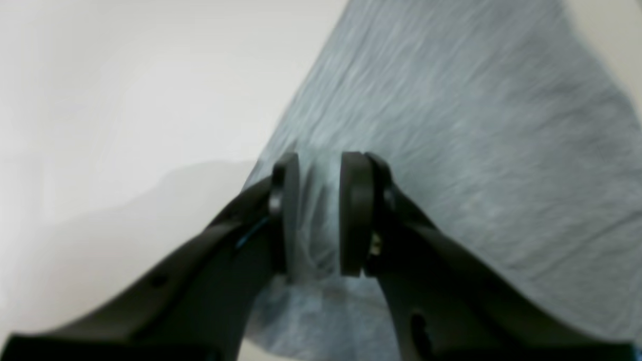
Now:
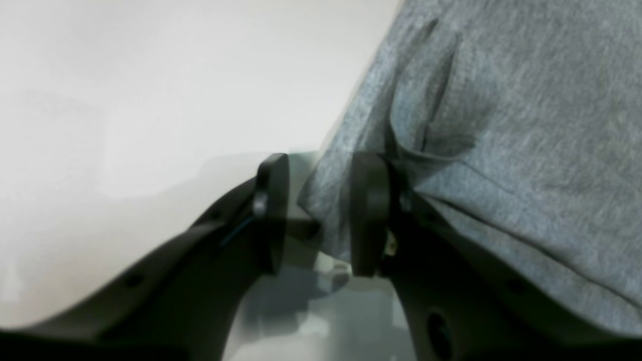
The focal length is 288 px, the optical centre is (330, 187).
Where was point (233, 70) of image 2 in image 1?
[128, 182]
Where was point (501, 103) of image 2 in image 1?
hidden
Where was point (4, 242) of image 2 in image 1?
out of view
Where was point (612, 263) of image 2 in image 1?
hidden
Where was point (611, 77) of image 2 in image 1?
[460, 168]
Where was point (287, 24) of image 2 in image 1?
[178, 145]
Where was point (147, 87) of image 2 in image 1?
[48, 199]
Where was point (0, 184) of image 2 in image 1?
out of view
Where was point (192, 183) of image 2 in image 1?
[85, 279]
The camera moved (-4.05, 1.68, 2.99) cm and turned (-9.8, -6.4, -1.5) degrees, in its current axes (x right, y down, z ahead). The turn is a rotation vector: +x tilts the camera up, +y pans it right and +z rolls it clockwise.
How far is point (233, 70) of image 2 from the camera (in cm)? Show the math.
In image 1: (128, 182)
Lens distortion: small
Corrected for the turn = (128, 182) rotated by (9.8, 6.4, 1.5) degrees = (170, 129)
Shift in x = 170 - 233 = -63 px
Pixels from centre = 170 - 330 = -160 px
Depth = (focal length * move right - pixels from centre * move ahead) / shift = (288 * (-4.05) - (-160) * 2.99) / (-63) = (-1166.4 - (-478.4)) / (-63) = -688 / (-63) = 10.9 cm
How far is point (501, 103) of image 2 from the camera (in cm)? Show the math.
In image 1: hidden, so can't triangulate
Depth by eye ~ 13.2 cm
